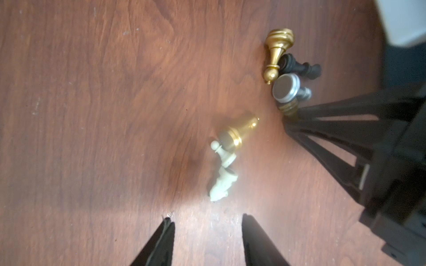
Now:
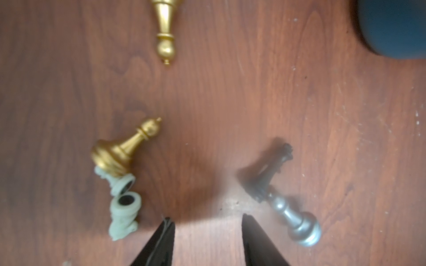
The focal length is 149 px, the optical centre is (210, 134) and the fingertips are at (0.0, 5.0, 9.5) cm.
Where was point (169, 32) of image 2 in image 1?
[277, 64]
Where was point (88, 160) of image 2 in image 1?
[204, 137]
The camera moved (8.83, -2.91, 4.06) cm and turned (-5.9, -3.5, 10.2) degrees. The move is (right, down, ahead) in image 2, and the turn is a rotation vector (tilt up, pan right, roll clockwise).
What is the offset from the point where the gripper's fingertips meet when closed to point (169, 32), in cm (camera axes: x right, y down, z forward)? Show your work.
In image 1: (277, 64)
Lens distortion: small
With the camera's turn undone = (277, 64) rotated by (5.9, 3.5, -10.2) degrees = (276, 29)
Shift in x = 276 - 169 = 107 px
Pixels from centre = 276 - 210 = 66 px
Depth = (focal length · move right - pixels from centre · move ahead) / shift = (149 · 8.83 - 66 · 4.06) / 107 = (1315.67 - 267.96) / 107 = 1047.71 / 107 = 9.8 cm
Right of the camera ≈ -2.7 cm
Down from the camera ≈ -6.3 cm
Offset = (right, down, depth) - fingertips = (-2.7, -6.3, 9.8) - (0.0, 5.0, 9.5) = (-2.7, -11.3, 0.3) cm
Would closing now pinch that exact spot? no
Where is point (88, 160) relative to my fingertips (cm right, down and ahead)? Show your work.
In image 1: (204, 137)
Lens distortion: small
With the camera's turn undone = (204, 137) rotated by (5.9, 3.5, -10.2) degrees = (212, 122)
Shift in x = 212 - 88 = 124 px
Pixels from centre = 212 - 210 = 2 px
Depth = (focal length · move right - pixels from centre · move ahead) / shift = (149 · 8.83 - 2 · 4.06) / 124 = (1315.67 - 8.12) / 124 = 1307.55 / 124 = 10.5 cm
Right of the camera = (x - centre x) · depth / focal length = (88 - 210) · 10.5 / 149 = -8.6 cm
Down from the camera = (y - centre y) · depth / focal length = (160 - 134) · 10.5 / 149 = 1.8 cm
Offset = (right, down, depth) - fingertips = (-8.6, 1.8, 10.5) - (0.0, 5.0, 9.5) = (-8.6, -3.2, 1.0) cm
Would closing now pinch that exact spot? no
